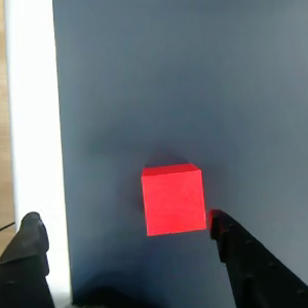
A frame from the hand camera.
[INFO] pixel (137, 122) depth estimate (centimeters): 21.0
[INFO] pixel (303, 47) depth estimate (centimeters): 20.0
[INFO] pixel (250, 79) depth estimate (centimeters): 20.4
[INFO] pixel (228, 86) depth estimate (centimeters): 20.5
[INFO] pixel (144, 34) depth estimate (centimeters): 20.2
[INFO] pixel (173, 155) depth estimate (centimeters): 21.3
